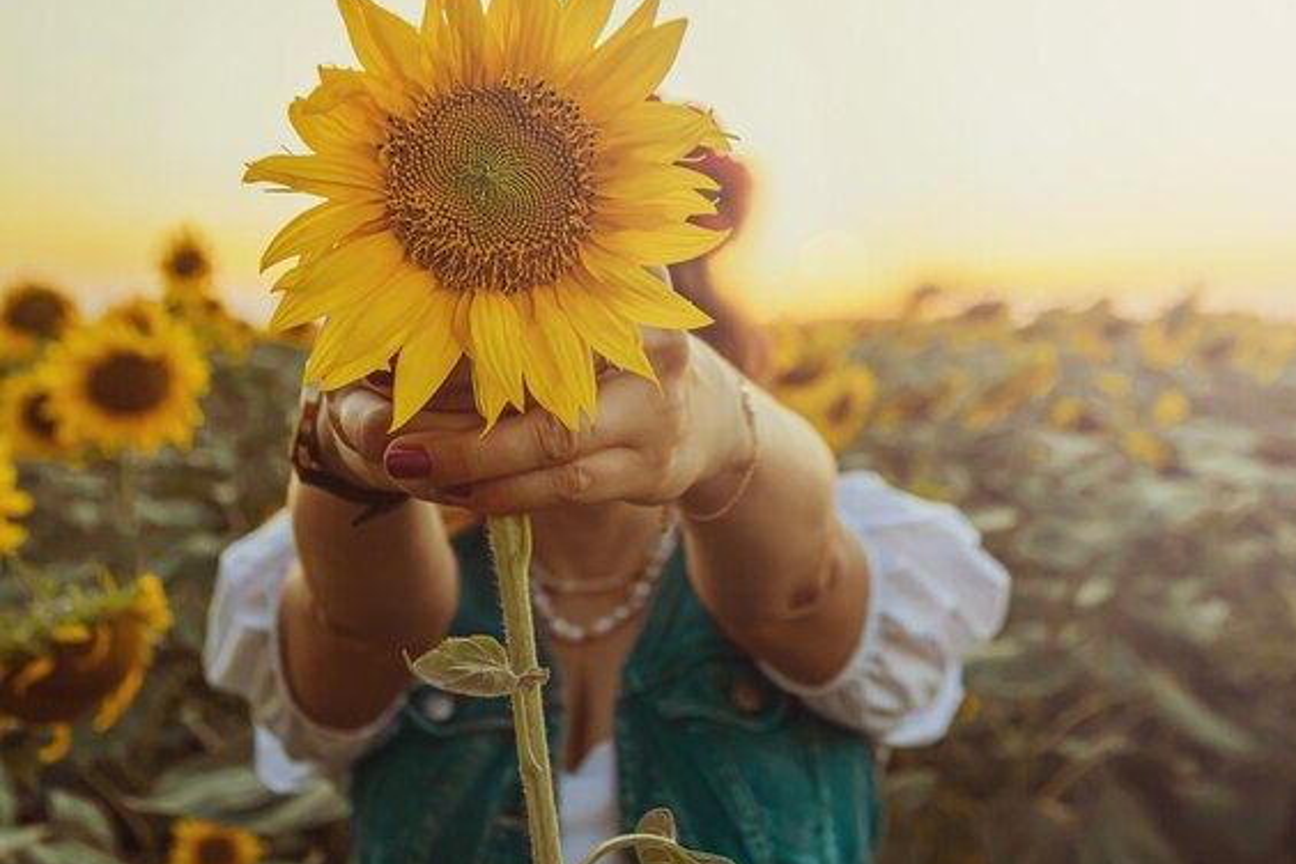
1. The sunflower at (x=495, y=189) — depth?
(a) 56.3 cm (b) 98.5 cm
b
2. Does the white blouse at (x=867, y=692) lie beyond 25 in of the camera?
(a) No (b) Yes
b
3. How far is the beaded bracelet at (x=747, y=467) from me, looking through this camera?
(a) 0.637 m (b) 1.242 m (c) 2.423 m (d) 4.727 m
b
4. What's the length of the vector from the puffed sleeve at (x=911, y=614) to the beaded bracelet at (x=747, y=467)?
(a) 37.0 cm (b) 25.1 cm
a
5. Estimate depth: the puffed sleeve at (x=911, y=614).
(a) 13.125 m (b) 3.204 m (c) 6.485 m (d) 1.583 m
d
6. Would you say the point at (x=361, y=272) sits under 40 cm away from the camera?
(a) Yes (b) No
b
